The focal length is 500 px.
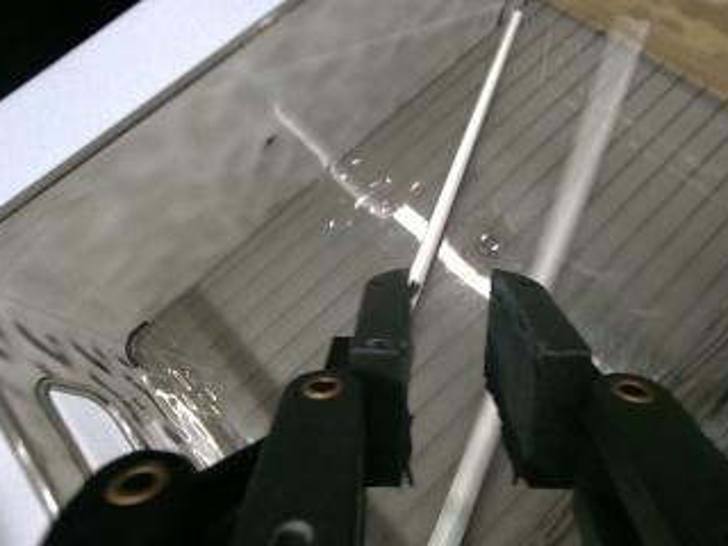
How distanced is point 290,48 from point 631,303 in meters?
0.145

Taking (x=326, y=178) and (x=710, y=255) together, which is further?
(x=326, y=178)

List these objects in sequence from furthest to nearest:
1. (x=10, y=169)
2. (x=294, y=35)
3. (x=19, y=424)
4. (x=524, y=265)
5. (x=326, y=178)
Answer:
(x=10, y=169), (x=326, y=178), (x=524, y=265), (x=294, y=35), (x=19, y=424)

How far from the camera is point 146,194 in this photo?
164mm

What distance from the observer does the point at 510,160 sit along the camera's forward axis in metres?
0.199

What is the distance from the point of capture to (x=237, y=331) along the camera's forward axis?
7.67 inches

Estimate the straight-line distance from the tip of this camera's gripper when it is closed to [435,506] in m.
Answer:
0.082

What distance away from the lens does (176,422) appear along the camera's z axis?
0.185m

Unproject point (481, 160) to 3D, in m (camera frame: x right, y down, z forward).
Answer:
(0.049, -0.047, 0.202)

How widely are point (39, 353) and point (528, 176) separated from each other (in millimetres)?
176

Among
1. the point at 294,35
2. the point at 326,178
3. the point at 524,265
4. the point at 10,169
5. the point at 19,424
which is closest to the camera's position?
the point at 19,424

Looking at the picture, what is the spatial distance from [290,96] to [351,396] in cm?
13.6

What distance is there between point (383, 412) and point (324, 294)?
12.0cm

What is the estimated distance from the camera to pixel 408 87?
8.37 inches

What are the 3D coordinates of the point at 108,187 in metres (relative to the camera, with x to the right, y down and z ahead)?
(-0.076, -0.025, 0.152)

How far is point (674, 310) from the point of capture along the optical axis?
6.47 inches

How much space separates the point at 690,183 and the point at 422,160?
0.105 metres

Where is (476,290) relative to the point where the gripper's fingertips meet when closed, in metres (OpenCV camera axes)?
(0.025, 0.000, 0.070)

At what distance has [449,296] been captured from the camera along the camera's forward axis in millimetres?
183

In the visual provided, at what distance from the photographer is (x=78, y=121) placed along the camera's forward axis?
0.256 m

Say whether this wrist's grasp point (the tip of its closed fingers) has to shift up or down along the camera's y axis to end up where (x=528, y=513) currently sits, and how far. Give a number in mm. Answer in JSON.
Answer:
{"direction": "down", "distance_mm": 68}

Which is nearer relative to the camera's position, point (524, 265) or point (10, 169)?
point (524, 265)

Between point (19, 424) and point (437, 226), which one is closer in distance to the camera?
point (19, 424)

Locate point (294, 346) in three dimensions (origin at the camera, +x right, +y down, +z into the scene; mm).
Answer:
(-26, 28, 188)

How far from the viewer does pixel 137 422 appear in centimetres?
16.3

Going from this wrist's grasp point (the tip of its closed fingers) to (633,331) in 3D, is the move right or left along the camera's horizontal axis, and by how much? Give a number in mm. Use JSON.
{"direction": "right", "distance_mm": 76}

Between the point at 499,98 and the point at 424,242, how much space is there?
0.247ft
